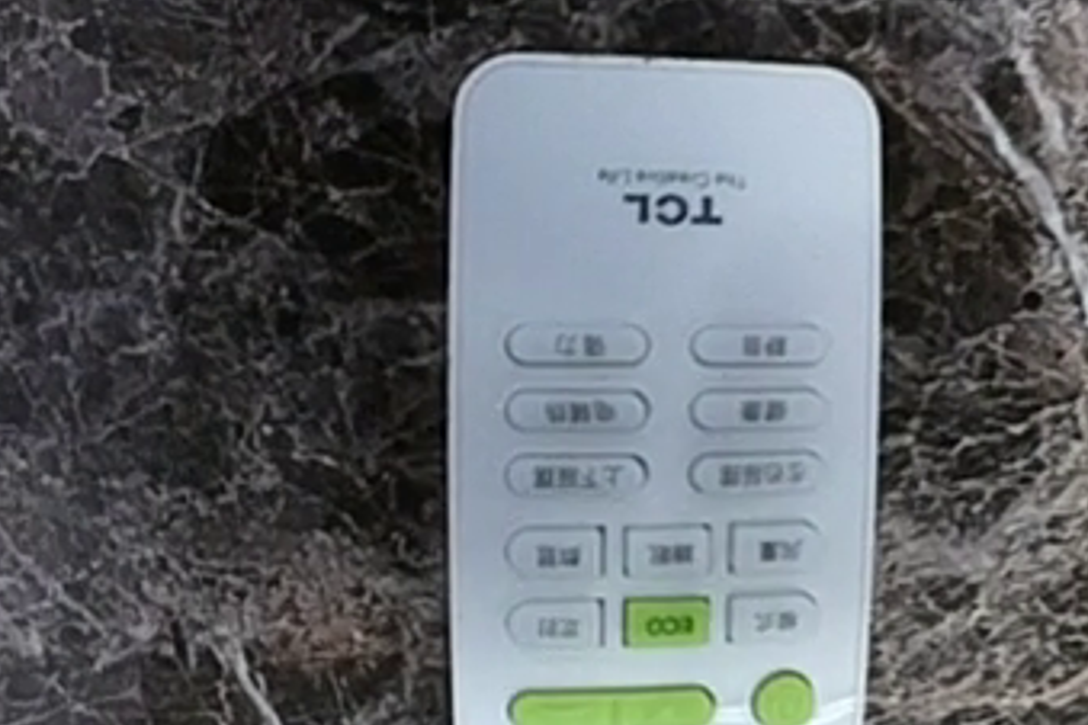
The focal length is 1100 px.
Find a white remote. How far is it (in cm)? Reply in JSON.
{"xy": [659, 216], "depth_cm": 13.6}
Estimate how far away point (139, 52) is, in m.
0.142
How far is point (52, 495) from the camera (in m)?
0.139
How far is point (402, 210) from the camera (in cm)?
14.7
